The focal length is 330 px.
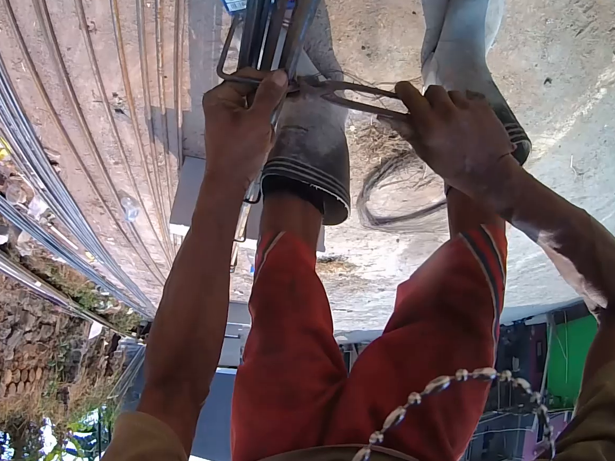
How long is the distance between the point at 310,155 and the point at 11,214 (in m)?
1.561

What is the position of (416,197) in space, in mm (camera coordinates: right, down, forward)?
(374, -111, 1073)

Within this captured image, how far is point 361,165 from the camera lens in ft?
3.164

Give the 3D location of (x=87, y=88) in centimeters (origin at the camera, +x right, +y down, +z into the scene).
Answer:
(-47.9, -32.0, 55.6)

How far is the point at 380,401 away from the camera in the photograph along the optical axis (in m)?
0.358

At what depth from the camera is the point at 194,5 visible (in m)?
0.419

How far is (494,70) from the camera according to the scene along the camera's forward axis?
0.530 m

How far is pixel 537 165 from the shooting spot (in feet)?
2.659

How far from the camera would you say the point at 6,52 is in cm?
39.2

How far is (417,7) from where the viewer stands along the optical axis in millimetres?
422

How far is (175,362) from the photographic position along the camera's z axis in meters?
0.260

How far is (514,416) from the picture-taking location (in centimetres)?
568.2

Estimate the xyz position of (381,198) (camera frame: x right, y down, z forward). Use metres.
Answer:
(0.250, -0.105, 1.087)
